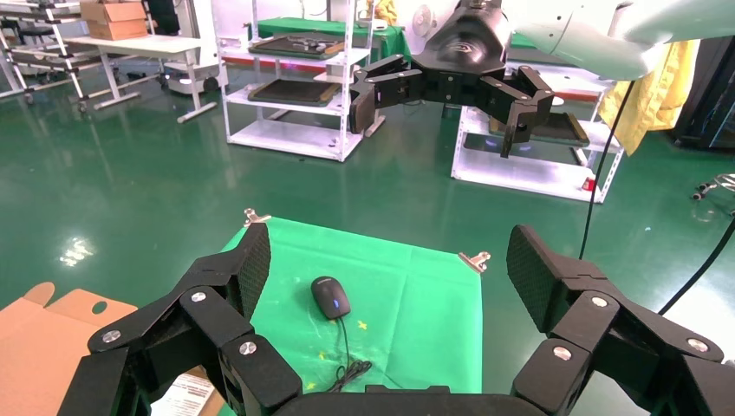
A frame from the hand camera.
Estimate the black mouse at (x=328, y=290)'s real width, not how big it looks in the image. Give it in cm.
5.4 centimetres
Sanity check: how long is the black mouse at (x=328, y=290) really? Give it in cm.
8.6 centimetres
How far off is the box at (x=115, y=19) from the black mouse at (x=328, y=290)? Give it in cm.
317.4 centimetres
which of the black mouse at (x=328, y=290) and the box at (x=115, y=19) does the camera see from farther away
The box
